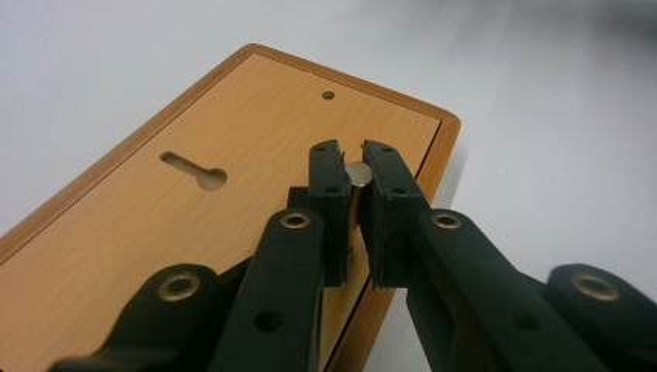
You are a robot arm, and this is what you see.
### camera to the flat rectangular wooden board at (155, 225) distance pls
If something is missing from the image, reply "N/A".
11.5 cm, roughly.

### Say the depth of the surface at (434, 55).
Around 24.5 cm.

